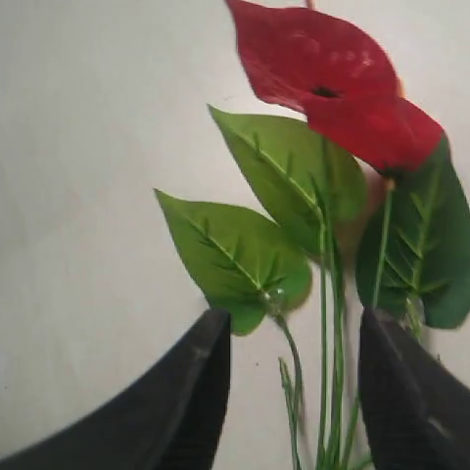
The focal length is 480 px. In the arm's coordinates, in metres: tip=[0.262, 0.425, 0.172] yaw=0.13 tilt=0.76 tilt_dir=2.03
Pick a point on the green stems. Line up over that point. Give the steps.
Green stems: pixel (338, 383)
Where the gripper would land: (381, 375)
Error right in the image ≈ -0.025 m
Error up in the image ≈ -0.005 m
Image right, in the arm's axes = (cos(yaw), sin(yaw)) = (cos(0.13), sin(0.13)) = (0.992, 0.130)
Image up, in the arm's axes = (-sin(yaw), cos(yaw)) = (-0.130, 0.992)
Move = error right × image right + error up × image up = -0.025 × (0.992, 0.130) + (-0.005) × (-0.130, 0.992) = (-0.024, -0.008) m
Target = tip + move = (0.262, 0.425) + (-0.024, -0.008) = (0.238, 0.417) m
Length of the move = √((-0.024)² + (-0.008)²) = 0.025 m
Already lined up (within 0.02 m)? 0.025 ≥ 0.02, so no
